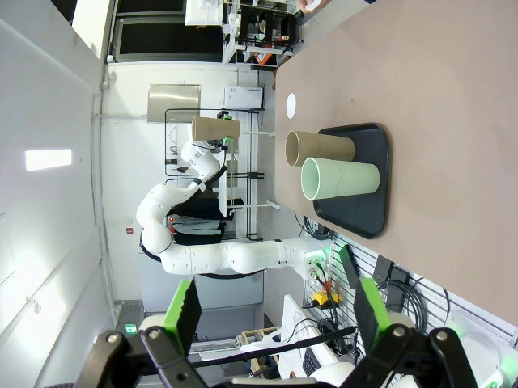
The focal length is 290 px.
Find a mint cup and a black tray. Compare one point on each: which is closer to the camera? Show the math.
Mint cup: at (326, 178), depth ≈ 55.0 cm
Black tray: at (357, 213), depth ≈ 69.4 cm
Comparison: 55.0 < 69.4
Closer: mint cup
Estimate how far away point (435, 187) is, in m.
0.448
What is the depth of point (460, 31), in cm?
33.7
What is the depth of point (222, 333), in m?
4.609
